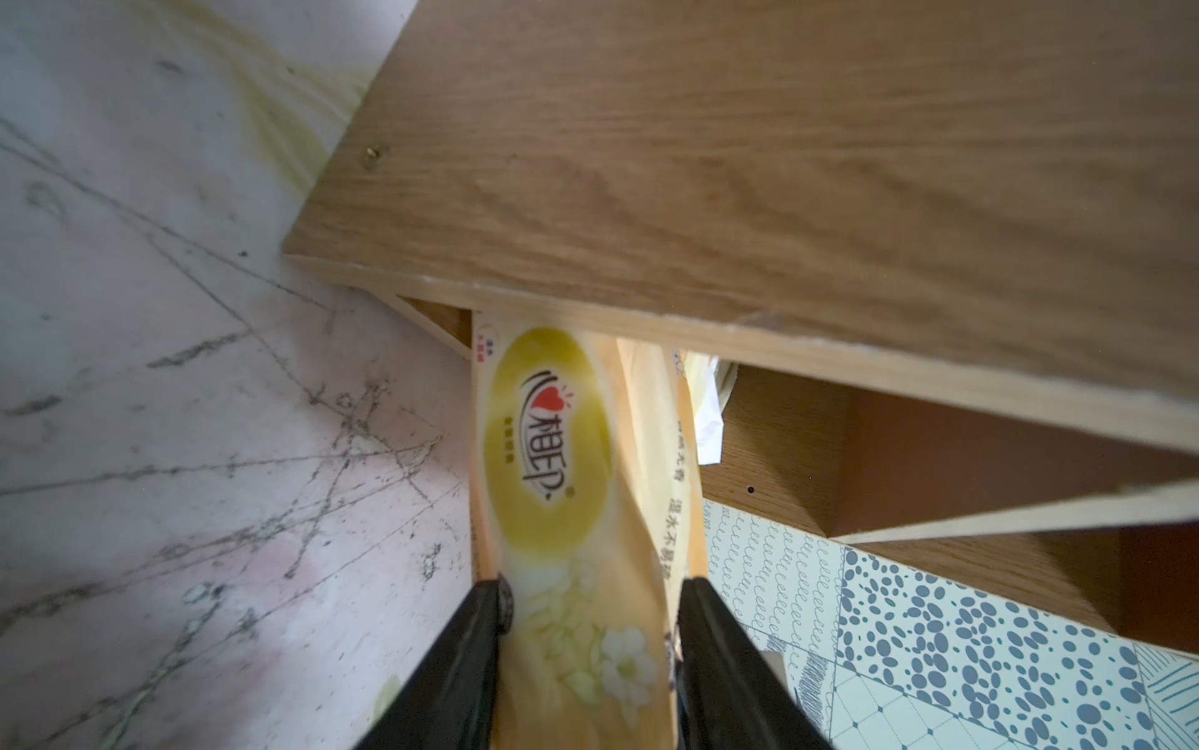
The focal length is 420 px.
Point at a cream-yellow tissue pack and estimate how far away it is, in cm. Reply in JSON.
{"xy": [584, 472], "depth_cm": 8.4}
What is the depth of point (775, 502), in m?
0.325
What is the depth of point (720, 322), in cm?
5.7
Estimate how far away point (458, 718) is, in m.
0.067
